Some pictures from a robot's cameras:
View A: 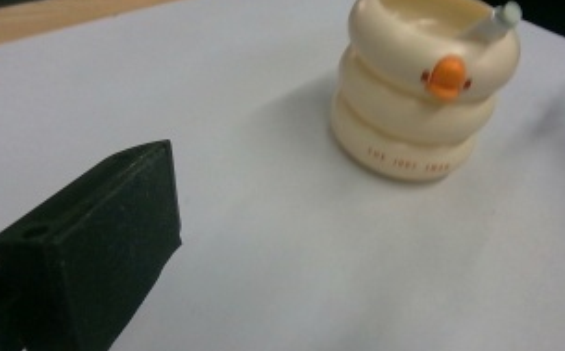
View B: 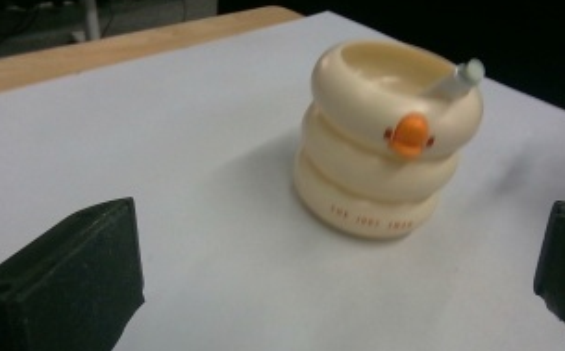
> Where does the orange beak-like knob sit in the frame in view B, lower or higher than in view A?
lower
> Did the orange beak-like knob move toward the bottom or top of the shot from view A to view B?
bottom
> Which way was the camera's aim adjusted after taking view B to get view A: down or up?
down
